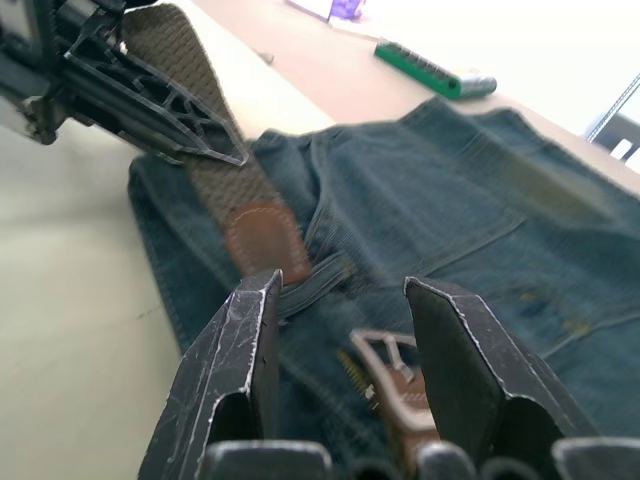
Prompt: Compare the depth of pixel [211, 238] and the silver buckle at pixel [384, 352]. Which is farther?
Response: pixel [211, 238]

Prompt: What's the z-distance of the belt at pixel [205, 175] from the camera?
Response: 16.5 centimetres

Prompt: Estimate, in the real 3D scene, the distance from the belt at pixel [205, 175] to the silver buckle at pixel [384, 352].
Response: 10.3 centimetres

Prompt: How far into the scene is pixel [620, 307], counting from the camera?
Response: 23.5 centimetres

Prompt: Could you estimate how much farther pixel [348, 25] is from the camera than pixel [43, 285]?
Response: 45.2 centimetres

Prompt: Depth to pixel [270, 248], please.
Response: 16.2 centimetres

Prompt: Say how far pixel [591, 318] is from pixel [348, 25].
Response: 55.3 centimetres

